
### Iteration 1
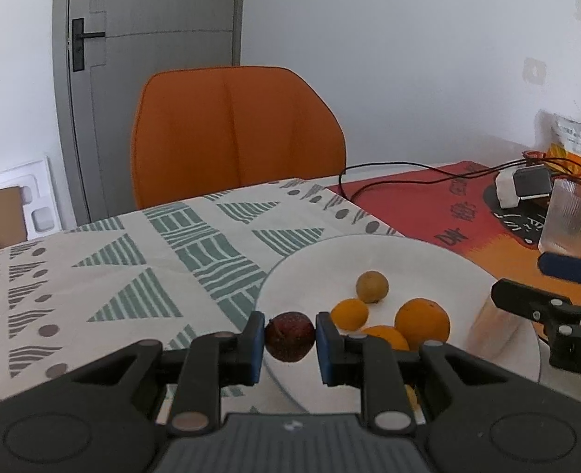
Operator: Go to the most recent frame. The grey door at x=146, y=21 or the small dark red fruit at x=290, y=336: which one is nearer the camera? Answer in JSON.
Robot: {"estimate": "small dark red fruit"}
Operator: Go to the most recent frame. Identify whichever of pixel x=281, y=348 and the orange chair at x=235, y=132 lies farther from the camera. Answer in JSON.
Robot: {"estimate": "orange chair at x=235, y=132"}

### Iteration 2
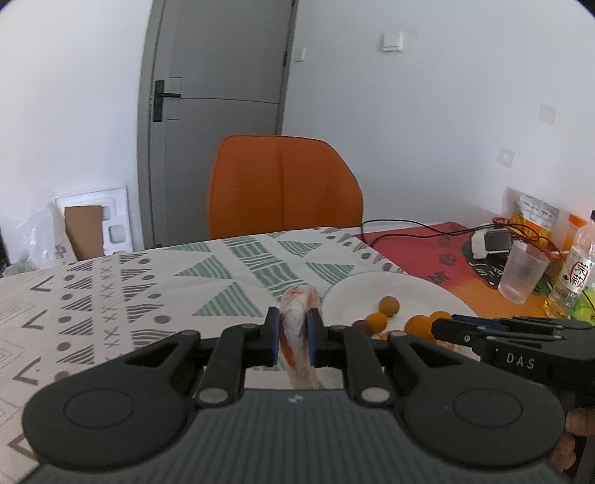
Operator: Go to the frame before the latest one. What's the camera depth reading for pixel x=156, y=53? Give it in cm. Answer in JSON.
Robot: {"estimate_cm": 129.8}
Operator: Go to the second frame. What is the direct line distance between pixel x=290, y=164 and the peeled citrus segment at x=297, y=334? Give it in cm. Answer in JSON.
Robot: {"estimate_cm": 71.2}
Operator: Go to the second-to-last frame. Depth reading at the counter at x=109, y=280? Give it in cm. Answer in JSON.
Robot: {"estimate_cm": 28.1}
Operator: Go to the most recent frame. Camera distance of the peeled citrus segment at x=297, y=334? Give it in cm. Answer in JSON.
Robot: {"estimate_cm": 12.8}
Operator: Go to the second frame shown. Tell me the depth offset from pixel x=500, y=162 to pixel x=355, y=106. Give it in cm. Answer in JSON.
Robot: {"estimate_cm": 47.5}
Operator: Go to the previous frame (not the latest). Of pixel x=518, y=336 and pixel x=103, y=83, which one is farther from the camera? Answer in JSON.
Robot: {"estimate": "pixel x=103, y=83"}
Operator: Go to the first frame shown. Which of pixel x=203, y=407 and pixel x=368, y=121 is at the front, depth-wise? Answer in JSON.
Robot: {"estimate": "pixel x=203, y=407"}
